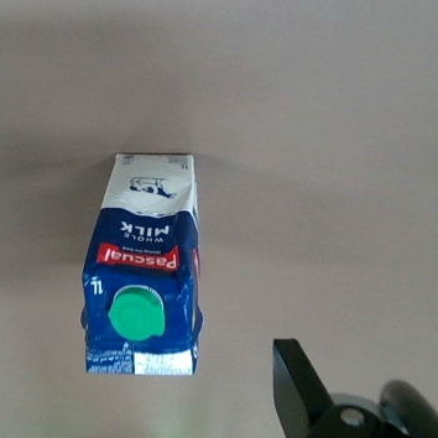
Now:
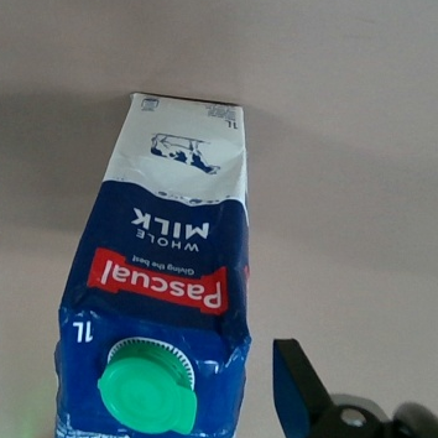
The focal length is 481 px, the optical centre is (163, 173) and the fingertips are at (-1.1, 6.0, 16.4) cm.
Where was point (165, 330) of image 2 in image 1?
[144, 280]
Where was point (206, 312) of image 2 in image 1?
[167, 270]
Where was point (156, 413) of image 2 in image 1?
[142, 326]
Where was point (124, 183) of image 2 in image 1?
[114, 208]
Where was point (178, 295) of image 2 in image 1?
[151, 263]
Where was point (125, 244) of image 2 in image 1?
[117, 240]
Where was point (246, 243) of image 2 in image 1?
[195, 237]
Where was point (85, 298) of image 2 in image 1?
[96, 268]
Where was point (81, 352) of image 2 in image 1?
[97, 300]
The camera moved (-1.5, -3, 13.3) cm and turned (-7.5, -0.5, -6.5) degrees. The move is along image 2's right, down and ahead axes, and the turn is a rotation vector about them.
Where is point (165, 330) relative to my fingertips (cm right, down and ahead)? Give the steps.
Match in image 1: (144, 280)
Lens distortion: small
With the camera's turn undone = (144, 280) rotated by (7.5, 0.5, 6.5) degrees = (140, 213)
Shift in y = 213 - 330 = -117 px
Pixels from centre = 213 - 173 = 40 px
Depth = (focal length * move down - pixels from centre * move ahead) / shift = (481 * (-3) - 40 * 13.3) / (-117) = (-1443 - 532) / (-117) = -1975 / (-117) = 16.9 cm
Right of the camera = (x - centre x) * depth / focal length = (165 - 163) * 16.9 / 481 = 0.1 cm
Down from the camera = (y - centre y) * depth / focal length = (330 - 173) * 16.9 / 481 = 5.5 cm
Offset = (right, down, depth) - fingertips = (0.1, 5.5, 16.9) - (-1.1, 6.0, 16.4) = (1.2, -0.5, 0.5) cm
If I closed now, would that point be between the fingertips? yes
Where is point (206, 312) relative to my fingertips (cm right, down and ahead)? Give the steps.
Match in image 1: (167, 270)
Lens distortion: small
With the camera's turn undone = (167, 270) rotated by (7.5, 0.5, 6.5) degrees = (164, 206)
Shift in y = 206 - 312 = -106 px
Pixels from centre = 206 - 173 = 33 px
Depth = (focal length * move down - pixels from centre * move ahead) / shift = (481 * (-3) - 33 * 13.3) / (-106) = (-1443 - 438.9) / (-106) = -1881.9 / (-106) = 17.8 cm
Right of the camera = (x - centre x) * depth / focal length = (206 - 163) * 17.8 / 481 = 1.6 cm
Down from the camera = (y - centre y) * depth / focal length = (312 - 173) * 17.8 / 481 = 5.1 cm
Offset = (right, down, depth) - fingertips = (1.6, 5.1, 17.8) - (-1.1, 6.0, 16.4) = (2.7, -0.9, 1.4) cm
If I closed now, would that point be between the fingertips? maybe
